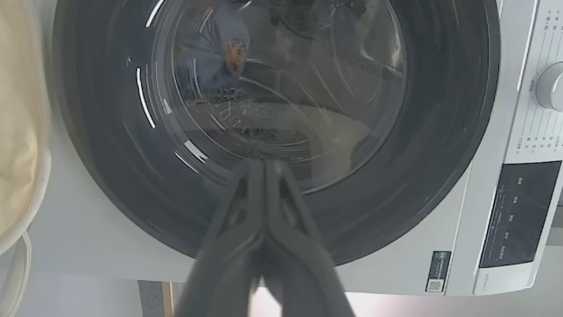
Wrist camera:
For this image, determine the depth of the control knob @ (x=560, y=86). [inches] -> 17.8in.
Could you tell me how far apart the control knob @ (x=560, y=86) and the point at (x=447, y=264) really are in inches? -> 10.3in.
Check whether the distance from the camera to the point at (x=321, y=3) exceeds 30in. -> No.
